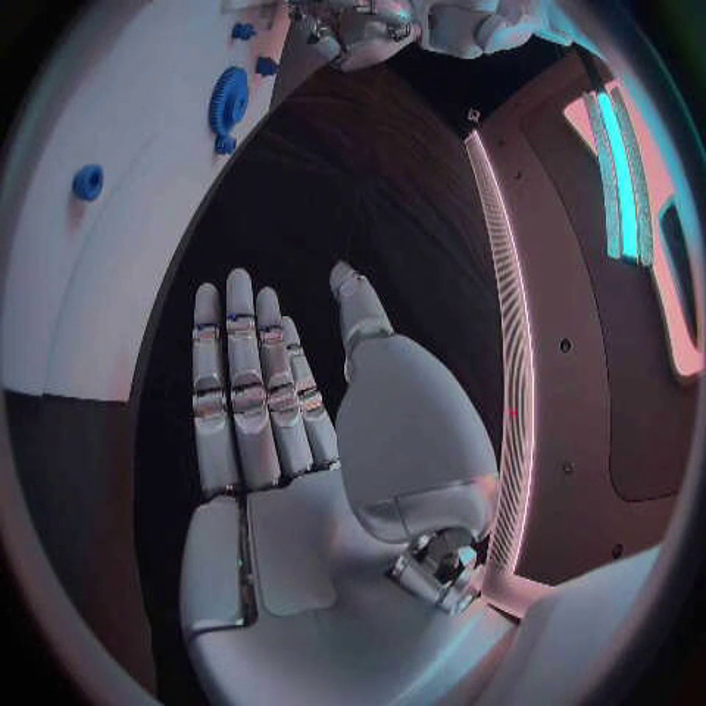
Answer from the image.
Relative to the camera, pixel column 294, row 240 sits at a depth of 22.4 inches.
Between pixel column 365, row 244 and pixel column 421, row 202, the lens is nearest to pixel column 365, row 244.
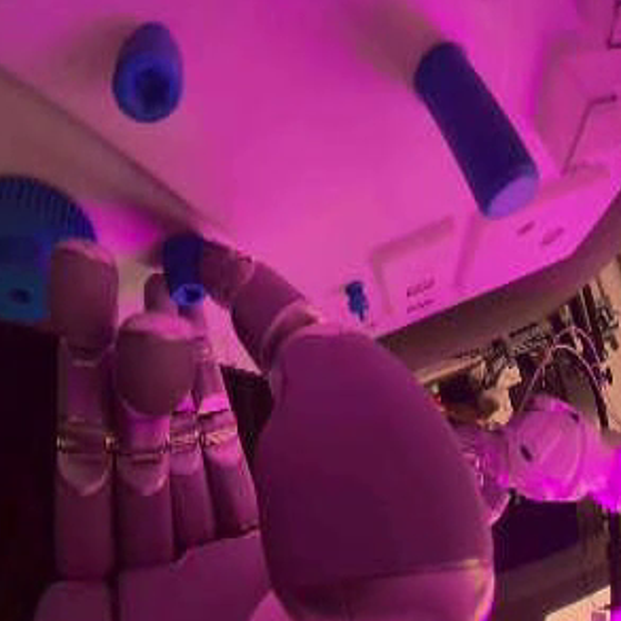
Relative to the camera, pixel column 308, row 208 sits at a depth of 4.6 inches.
Between pixel column 140, row 255 and pixel column 297, row 244, the lens is nearest to pixel column 140, row 255.
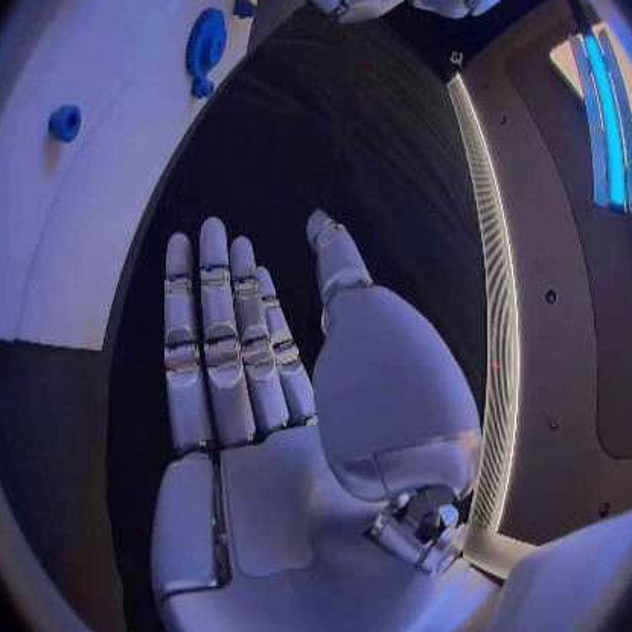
Relative to the camera, pixel column 430, row 108 sits at a depth of 45.7 inches.
Between pixel column 328, row 124 and pixel column 197, row 102, the lens is nearest to pixel column 197, row 102.
